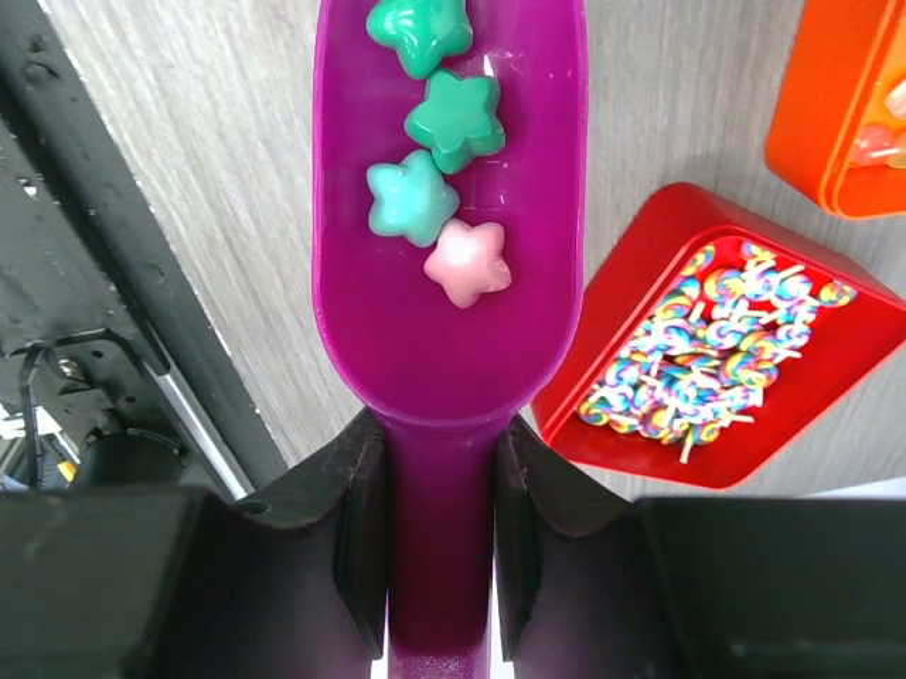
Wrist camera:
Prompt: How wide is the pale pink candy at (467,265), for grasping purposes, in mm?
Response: about 19 mm

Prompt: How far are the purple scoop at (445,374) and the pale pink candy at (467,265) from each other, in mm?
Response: about 29 mm

